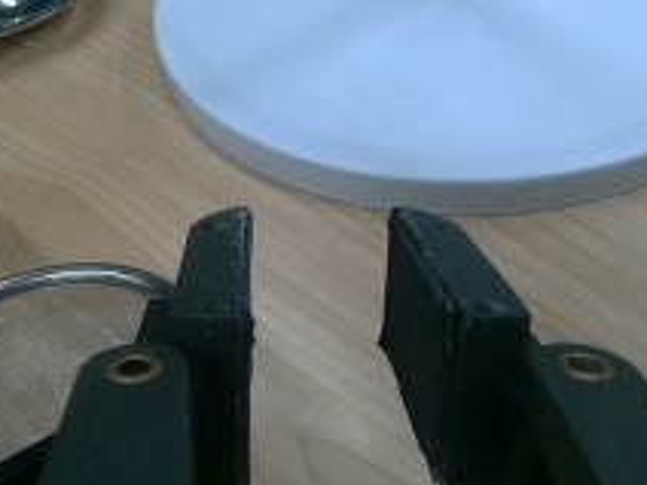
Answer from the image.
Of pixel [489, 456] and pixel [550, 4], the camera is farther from pixel [550, 4].
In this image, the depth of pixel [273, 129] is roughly 184 mm.
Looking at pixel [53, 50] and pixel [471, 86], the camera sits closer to pixel [471, 86].
